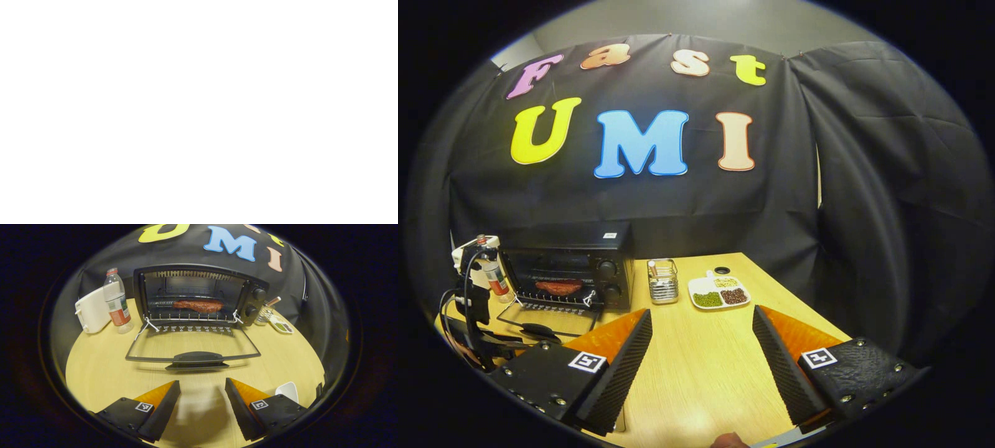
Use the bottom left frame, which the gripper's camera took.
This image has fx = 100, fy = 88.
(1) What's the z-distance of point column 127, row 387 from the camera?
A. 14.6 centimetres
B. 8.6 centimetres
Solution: A
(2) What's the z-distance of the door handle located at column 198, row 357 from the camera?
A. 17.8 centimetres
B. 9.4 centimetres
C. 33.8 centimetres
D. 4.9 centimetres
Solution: A
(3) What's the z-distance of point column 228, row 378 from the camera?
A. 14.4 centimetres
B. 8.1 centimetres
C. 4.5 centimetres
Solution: A
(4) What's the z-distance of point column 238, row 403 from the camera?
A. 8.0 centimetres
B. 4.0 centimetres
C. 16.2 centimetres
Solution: A
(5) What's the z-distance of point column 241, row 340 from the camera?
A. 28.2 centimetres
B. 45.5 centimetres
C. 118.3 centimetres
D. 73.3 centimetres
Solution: A
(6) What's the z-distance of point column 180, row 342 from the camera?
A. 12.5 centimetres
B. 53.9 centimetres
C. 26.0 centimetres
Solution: C
